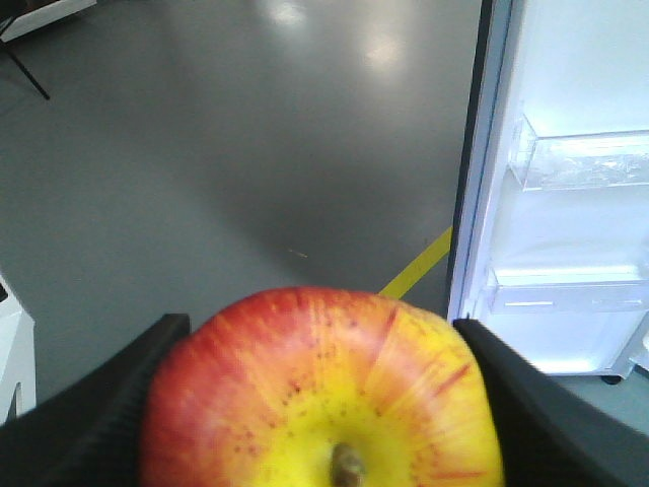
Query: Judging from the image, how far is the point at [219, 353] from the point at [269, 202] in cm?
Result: 163.2 cm
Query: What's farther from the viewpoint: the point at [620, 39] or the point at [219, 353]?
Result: the point at [620, 39]
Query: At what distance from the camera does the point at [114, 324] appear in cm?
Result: 141.2 cm
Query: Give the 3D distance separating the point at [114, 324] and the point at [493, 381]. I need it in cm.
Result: 147.8 cm
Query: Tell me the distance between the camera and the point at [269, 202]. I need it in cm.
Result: 171.0 cm
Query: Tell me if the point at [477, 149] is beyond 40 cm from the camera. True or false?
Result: true
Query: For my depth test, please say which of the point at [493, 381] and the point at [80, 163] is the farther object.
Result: the point at [80, 163]
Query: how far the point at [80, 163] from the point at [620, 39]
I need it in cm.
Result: 190.1 cm
